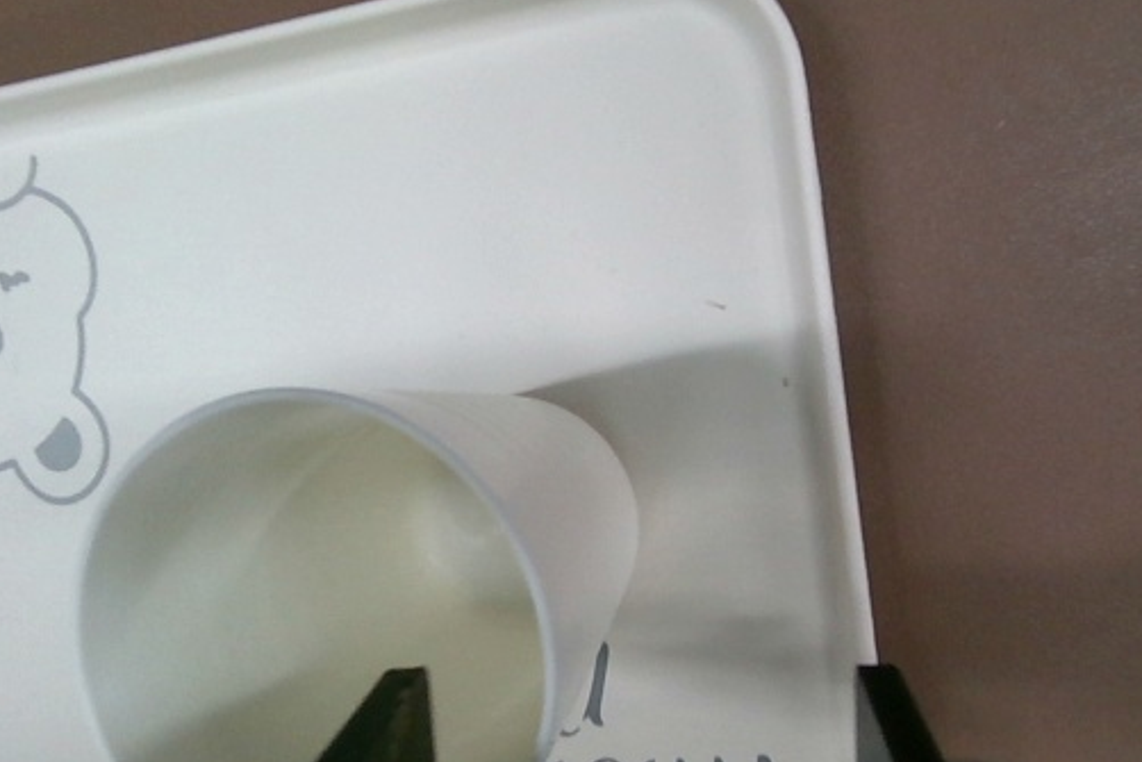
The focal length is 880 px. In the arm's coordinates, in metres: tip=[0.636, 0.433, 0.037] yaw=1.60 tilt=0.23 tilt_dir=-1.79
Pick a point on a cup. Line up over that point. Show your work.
Cup: pixel (305, 576)
Spot straight below the gripper: (685, 623)
Error right in the image ≈ -0.066 m
Error up in the image ≈ 0.020 m
Image right, in the arm's axes = (cos(yaw), sin(yaw)) = (cos(1.60), sin(1.60)) = (-0.029, 1.000)
Image up, in the arm's axes = (-sin(yaw), cos(yaw)) = (-1.000, -0.029)
Move = error right * image right + error up * image up = -0.066 * (-0.029, 1.000) + 0.020 * (-1.000, -0.029) = (-0.018, -0.067) m
New position = tip + move = (0.636, 0.433) + (-0.018, -0.067) = (0.618, 0.366) m
Length of the move = sqrt((-0.018)^2 + (-0.067)^2) = 0.069 m
Lined up before moving (within 0.02 m)? 0.069 >= 0.02, so no
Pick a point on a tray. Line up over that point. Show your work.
Tray: pixel (535, 164)
Spot straight below the gripper: (685, 623)
Error right in the image ≈ -0.033 m
Error up in the image ≈ 0.105 m
Image right, in the arm's axes = (cos(yaw), sin(yaw)) = (cos(1.60), sin(1.60)) = (-0.029, 1.000)
Image up, in the arm's axes = (-sin(yaw), cos(yaw)) = (-1.000, -0.029)
Move = error right * image right + error up * image up = -0.033 * (-0.029, 1.000) + 0.105 * (-1.000, -0.029) = (-0.104, -0.036) m
New position = tip + move = (0.636, 0.433) + (-0.104, -0.036) = (0.532, 0.397) m
Length of the move = sqrt((-0.104)^2 + (-0.036)^2) = 0.110 m
Lined up before moving (within 0.02 m)? 0.110 >= 0.02, so no
